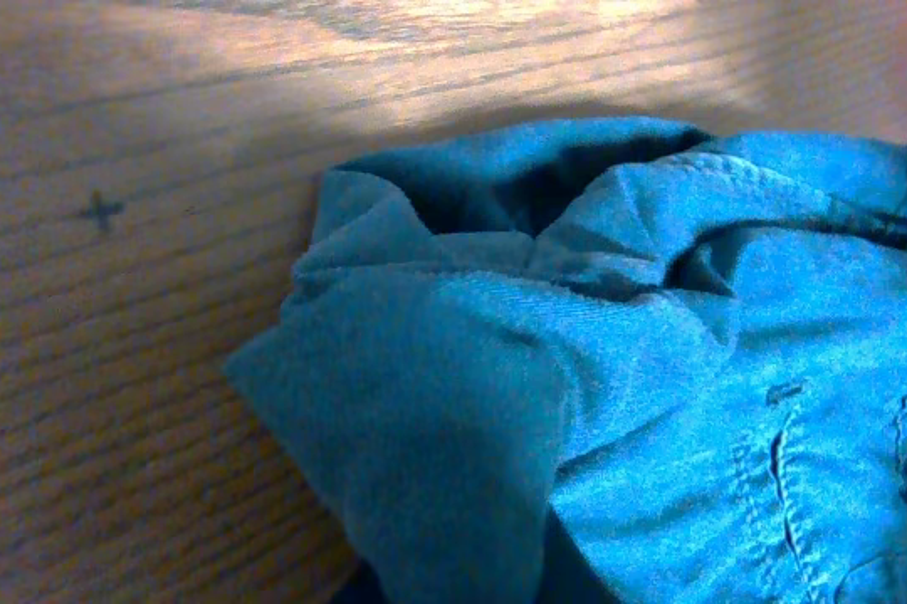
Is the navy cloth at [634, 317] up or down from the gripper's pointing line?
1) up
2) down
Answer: 1
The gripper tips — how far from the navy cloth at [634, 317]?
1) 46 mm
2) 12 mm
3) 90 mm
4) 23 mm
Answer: 1
